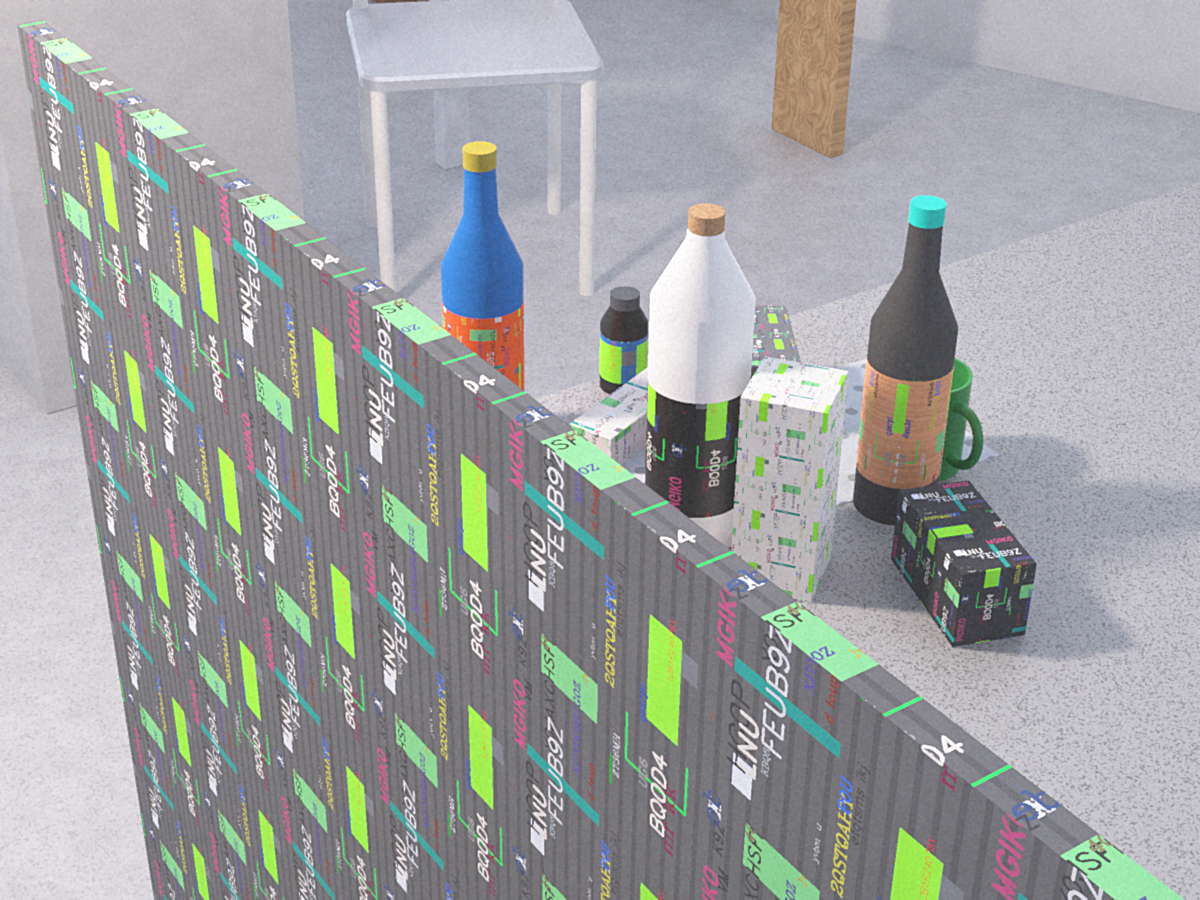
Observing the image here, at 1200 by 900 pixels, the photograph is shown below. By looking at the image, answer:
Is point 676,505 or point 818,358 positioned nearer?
point 676,505

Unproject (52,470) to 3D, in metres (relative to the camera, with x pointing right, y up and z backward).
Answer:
(-0.888, -0.033, -3.003)

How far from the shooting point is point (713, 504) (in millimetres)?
1608

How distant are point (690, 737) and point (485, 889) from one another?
319 mm

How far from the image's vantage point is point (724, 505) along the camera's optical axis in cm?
161.4

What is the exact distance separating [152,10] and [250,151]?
307mm

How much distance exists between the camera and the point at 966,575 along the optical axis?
4.888 feet

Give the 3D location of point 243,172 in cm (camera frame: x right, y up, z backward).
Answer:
(-60.9, 47.4, -316.0)

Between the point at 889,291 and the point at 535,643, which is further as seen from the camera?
the point at 889,291

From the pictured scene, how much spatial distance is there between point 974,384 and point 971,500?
13.71 inches

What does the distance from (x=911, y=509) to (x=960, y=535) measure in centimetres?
5.5

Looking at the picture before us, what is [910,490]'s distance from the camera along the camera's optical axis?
1593mm

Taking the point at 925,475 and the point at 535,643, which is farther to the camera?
the point at 925,475

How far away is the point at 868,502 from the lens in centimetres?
167.9

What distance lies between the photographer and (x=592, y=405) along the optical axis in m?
1.857

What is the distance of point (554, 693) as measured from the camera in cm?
96.7

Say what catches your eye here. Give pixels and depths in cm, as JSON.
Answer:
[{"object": "box", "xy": [962, 563], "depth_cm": 150.1}]

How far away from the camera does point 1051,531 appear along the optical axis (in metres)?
1.675
